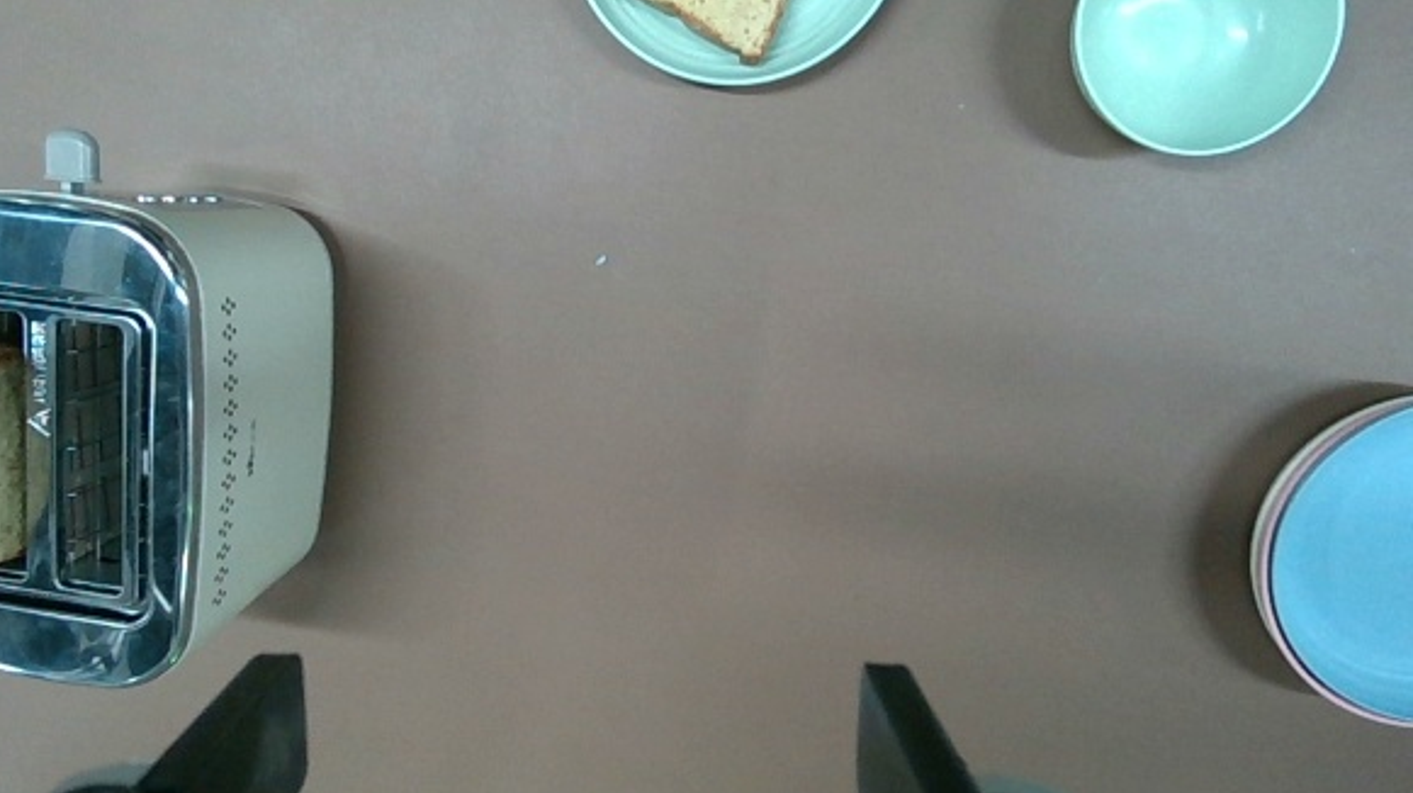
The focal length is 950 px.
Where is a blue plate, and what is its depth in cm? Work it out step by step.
Pixel: (1353, 563)
Edge pixels: (1331, 426), (1331, 701)
Apparent span = 701 - 426 = 275 px
True span ≈ 16.4 cm
Depth = focal length * true span / apparent span = 950 * 16.4 / 275 = 56.7 cm
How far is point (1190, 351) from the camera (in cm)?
56.9
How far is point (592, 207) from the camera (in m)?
0.589
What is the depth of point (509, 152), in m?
0.589
